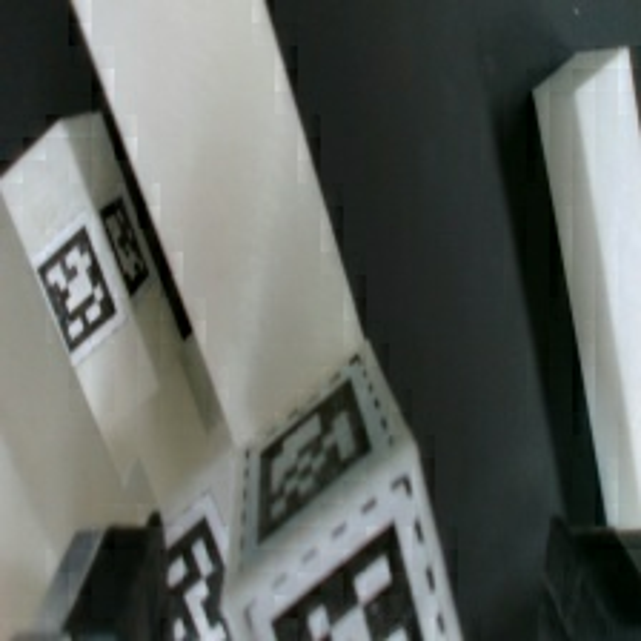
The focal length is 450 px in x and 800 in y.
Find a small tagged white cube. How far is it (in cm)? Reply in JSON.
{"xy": [336, 533], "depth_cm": 6.5}
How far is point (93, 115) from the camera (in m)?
0.169
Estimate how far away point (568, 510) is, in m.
0.222
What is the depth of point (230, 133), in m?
0.087
